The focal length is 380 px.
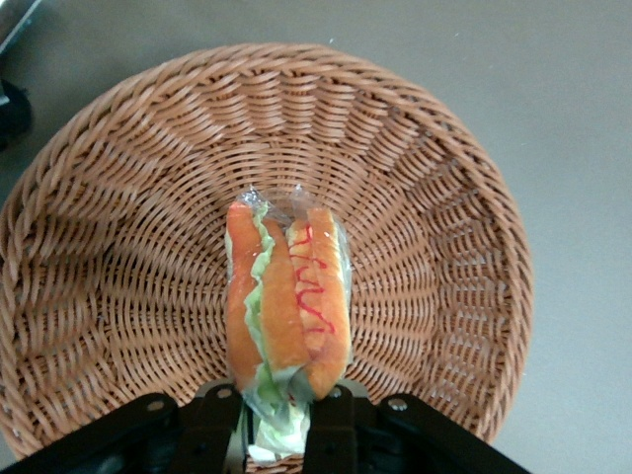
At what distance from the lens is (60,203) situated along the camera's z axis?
0.19 meters

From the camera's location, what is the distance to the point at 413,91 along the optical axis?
0.662 feet

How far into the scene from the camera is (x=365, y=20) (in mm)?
249

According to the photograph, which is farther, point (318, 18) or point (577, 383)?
point (577, 383)

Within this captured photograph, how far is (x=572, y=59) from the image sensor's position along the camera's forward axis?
0.28m

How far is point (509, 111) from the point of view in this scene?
0.27 metres

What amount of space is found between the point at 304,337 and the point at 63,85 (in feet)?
0.71

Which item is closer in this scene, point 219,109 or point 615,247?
point 219,109

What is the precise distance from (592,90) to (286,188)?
0.793 feet

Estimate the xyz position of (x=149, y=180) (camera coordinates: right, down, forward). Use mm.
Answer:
(-99, -36, 224)

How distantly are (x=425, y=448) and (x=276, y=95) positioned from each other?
181 millimetres

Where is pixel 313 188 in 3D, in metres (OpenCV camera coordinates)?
(-0.003, -0.034, 0.238)

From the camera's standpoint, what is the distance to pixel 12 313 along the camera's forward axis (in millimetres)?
182

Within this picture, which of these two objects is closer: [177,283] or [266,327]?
[266,327]

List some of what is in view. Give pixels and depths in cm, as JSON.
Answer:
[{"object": "sandwich", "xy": [285, 306], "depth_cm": 12.5}, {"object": "basket", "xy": [434, 198], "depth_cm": 24.0}]

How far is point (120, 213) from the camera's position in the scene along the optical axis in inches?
8.76

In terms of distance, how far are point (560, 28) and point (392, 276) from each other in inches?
8.55

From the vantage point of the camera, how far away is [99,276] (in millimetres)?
224
